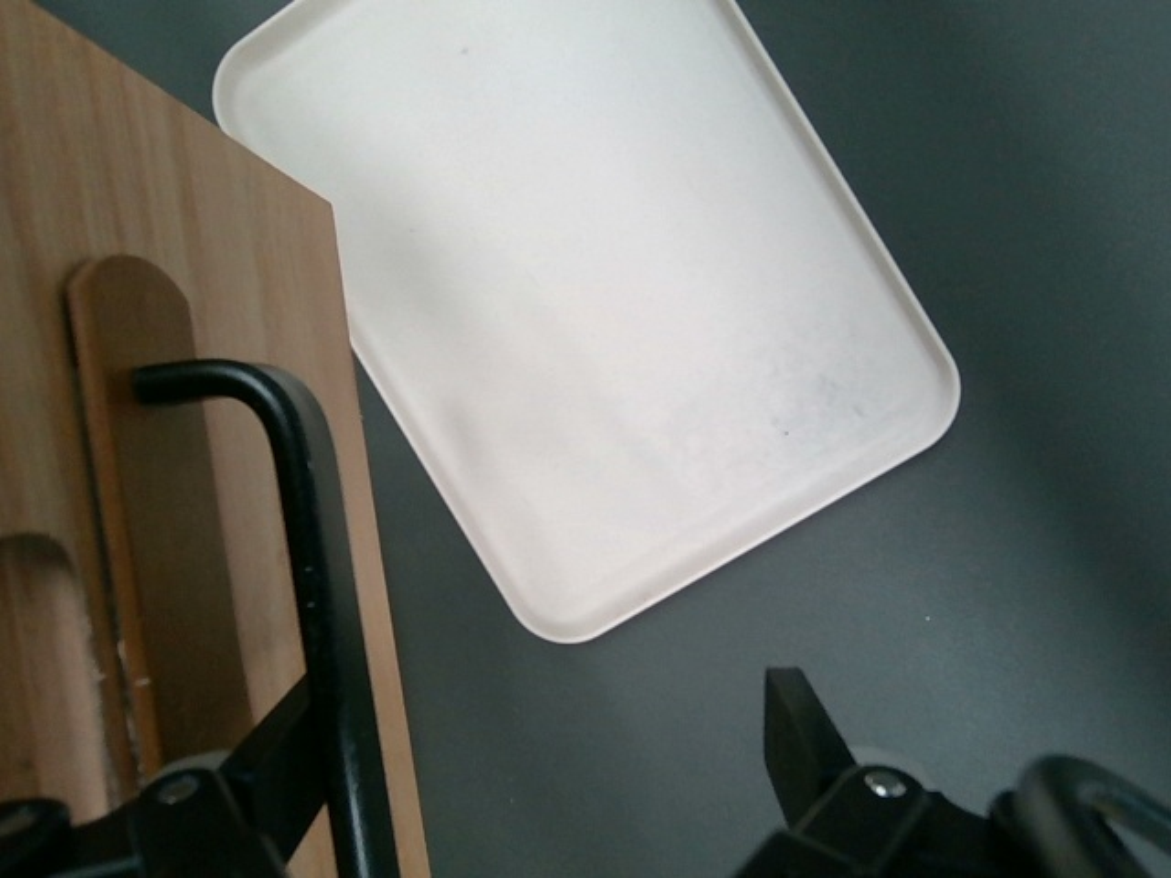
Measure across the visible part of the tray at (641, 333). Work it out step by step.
True span ~ 27.0 cm
Opposite edges: (369, 369), (798, 112)
Span in the image = sqrt((798 - 369)**2 + (369 - 112)**2) = 500 px
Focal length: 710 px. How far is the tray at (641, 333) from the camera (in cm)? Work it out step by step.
Distance from the camera = focal length * true span / span in the image = 710 * 27.0 / 500 = 38.3 cm
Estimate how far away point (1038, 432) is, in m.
0.368
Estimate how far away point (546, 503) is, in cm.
39.5
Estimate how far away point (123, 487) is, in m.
0.132
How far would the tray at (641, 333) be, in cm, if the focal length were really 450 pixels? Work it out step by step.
Distance from the camera = focal length * true span / span in the image = 450 * 27.0 / 500 = 24.3 cm
